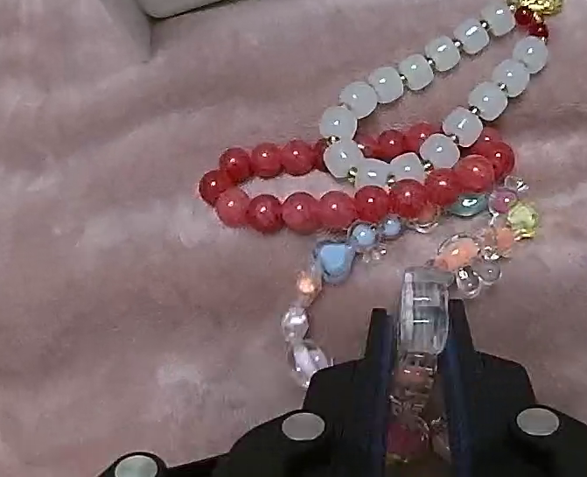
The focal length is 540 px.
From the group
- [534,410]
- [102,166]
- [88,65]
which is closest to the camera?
[534,410]

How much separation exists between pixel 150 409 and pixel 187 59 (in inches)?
4.47

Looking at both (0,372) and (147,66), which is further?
(147,66)

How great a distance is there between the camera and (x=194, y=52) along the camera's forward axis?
0.582ft

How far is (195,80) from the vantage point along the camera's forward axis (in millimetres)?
172

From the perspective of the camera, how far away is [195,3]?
18.1 centimetres

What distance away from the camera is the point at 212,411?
0.424 ft

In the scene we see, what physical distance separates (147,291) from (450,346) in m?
0.084

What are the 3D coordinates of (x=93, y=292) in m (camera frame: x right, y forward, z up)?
(-0.059, 0.149, -0.016)

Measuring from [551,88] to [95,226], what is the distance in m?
0.143

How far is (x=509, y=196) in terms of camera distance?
13.4 centimetres

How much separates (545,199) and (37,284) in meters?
0.151

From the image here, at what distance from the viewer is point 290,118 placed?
0.157 m

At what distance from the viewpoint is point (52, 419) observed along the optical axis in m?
0.137

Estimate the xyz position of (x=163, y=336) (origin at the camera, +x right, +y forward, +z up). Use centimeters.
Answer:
(-3.5, 14.0, -2.6)

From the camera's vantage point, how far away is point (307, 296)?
0.445 ft

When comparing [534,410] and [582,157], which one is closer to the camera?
[534,410]
